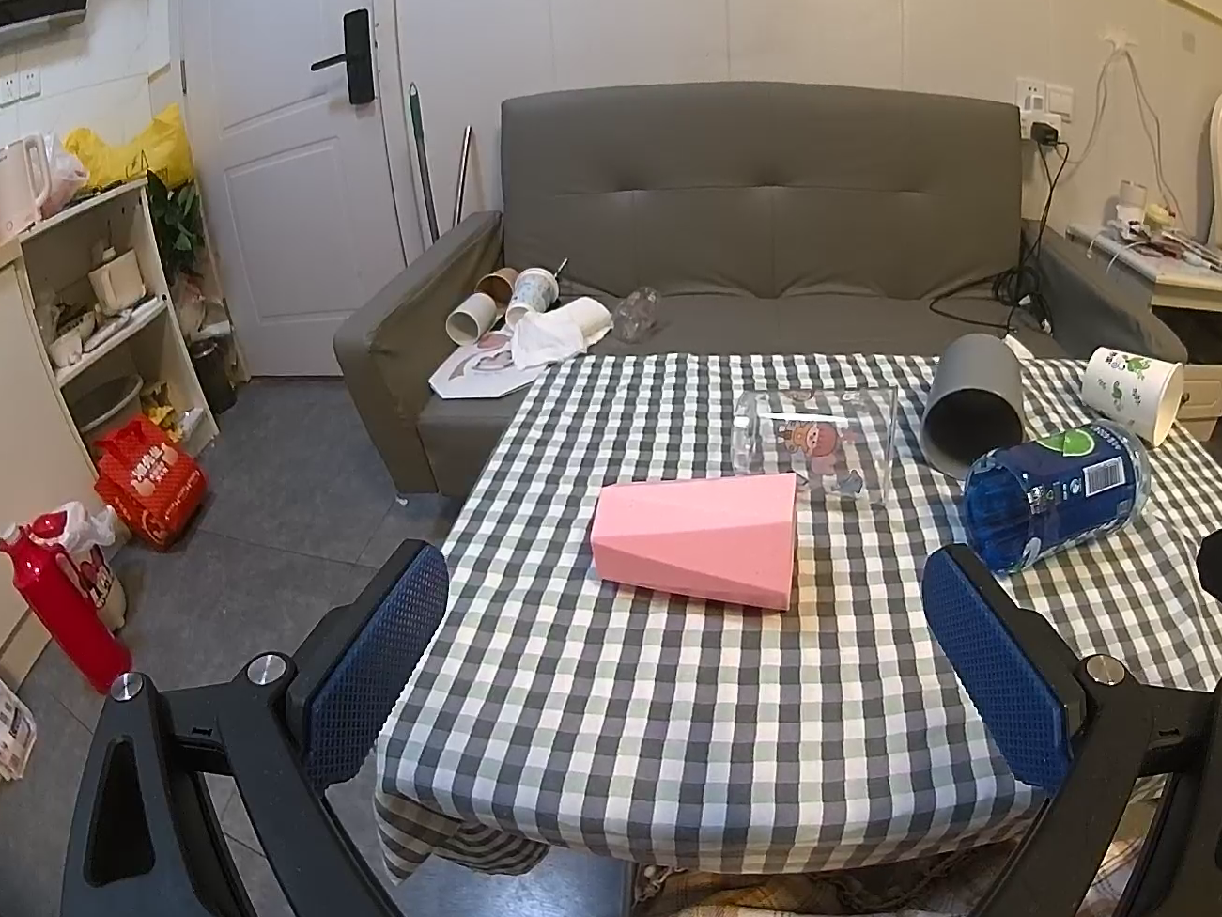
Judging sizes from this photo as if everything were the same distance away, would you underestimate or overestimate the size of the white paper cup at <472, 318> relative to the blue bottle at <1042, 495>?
underestimate

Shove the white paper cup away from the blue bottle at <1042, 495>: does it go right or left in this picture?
left

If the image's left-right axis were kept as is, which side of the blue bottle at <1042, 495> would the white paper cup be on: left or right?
left

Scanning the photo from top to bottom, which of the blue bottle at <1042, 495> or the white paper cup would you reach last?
the blue bottle

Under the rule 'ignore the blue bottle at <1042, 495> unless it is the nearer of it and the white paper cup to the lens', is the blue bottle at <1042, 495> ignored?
no

